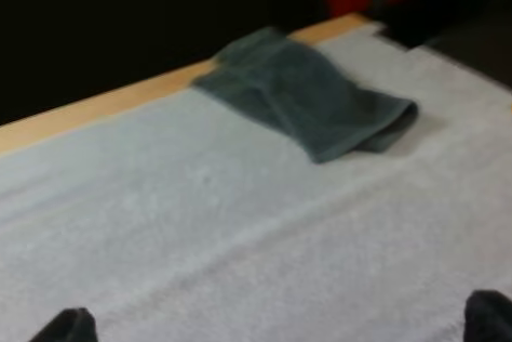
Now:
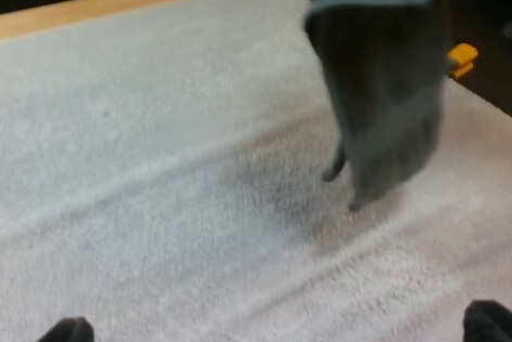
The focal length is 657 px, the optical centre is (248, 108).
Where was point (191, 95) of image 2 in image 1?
[288, 155]
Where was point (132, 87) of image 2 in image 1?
[230, 151]
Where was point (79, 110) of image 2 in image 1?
[182, 179]
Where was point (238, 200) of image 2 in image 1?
[343, 261]
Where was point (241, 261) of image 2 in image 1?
[351, 325]
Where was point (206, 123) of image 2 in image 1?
[305, 183]
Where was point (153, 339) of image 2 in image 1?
out of view
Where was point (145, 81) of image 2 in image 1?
[242, 145]
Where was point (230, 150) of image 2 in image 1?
[331, 209]
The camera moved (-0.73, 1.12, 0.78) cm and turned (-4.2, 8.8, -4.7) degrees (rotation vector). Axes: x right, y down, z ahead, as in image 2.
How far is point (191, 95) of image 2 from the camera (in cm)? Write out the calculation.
Match in image 1: (288, 155)
Lens distortion: small
With the camera's turn undone = (288, 155) rotated by (4.2, -8.8, 4.7) degrees = (185, 106)
Parallax in y = 106 − 95 = 11 px
Pixels from centre = 106 − 108 = -2 px
Depth = (focal length × move down − pixels from centre × move ahead) ÷ parallax = (657 × 1.12 − (-2) × 0.78) ÷ 11 = (735.84 − (-1.56)) ÷ 11 = 737.4 ÷ 11 = 67.0 cm
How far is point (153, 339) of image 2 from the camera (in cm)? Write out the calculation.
Match in image 1: out of view, so can't triangulate
Depth by eye ≈ 44.1 cm
